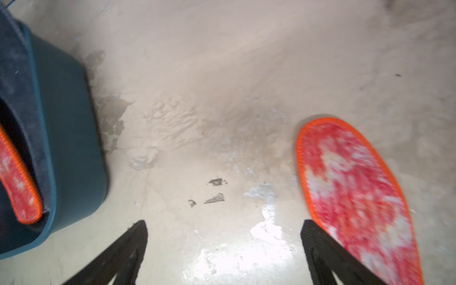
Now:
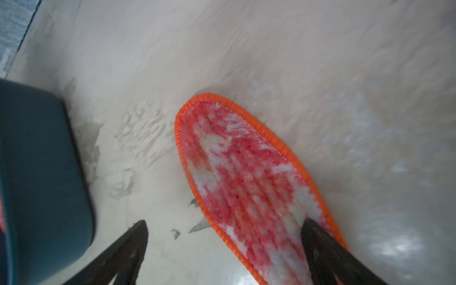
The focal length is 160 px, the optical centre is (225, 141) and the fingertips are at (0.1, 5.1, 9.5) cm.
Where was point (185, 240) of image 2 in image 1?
[200, 209]
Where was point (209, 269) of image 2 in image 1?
[216, 230]
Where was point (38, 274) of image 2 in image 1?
[65, 221]
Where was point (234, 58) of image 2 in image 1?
[263, 88]
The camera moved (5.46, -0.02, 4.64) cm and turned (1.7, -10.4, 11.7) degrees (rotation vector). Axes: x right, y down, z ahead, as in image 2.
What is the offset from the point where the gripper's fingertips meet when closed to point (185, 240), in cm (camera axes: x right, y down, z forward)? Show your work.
Same point in image 1: (200, 209)
Lens distortion: small
With the camera's turn undone = (200, 209) rotated by (-1.7, 10.4, -11.7) degrees = (244, 215)
Parallax in x = 244 - 185 = 59 px
Pixels from centre = 244 - 225 = 19 px
Depth = (focal length * move right - pixels from centre * move ahead) / parallax = (160 * 5.46 - 19 * 4.64) / 59 = (873.6 - 88.16) / 59 = 785.44 / 59 = 13.3 cm
Right of the camera ≈ -3.3 cm
Down from the camera ≈ 7.7 cm
Offset = (right, down, depth) - fingertips = (-3.3, 7.7, 13.3) - (0.1, 5.1, 9.5) = (-3.4, 2.6, 3.8) cm
Would closing now pinch that exact spot? no
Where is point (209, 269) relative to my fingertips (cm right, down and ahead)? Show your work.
Same point in image 1: (216, 230)
Lens distortion: small
With the camera's turn undone = (216, 230) rotated by (-1.7, 10.4, -11.7) degrees = (265, 235)
Parallax in x = 265 - 209 = 56 px
Pixels from centre = 265 - 225 = 40 px
Depth = (focal length * move right - pixels from centre * move ahead) / parallax = (160 * 5.46 - 40 * 4.64) / 56 = (873.6 - 185.6) / 56 = 688 / 56 = 12.3 cm
Right of the camera ≈ -1.2 cm
Down from the camera ≈ 9.2 cm
Offset = (right, down, depth) - fingertips = (-1.2, 9.2, 12.3) - (0.1, 5.1, 9.5) = (-1.3, 4.1, 2.8) cm
Would closing now pinch that exact spot? no
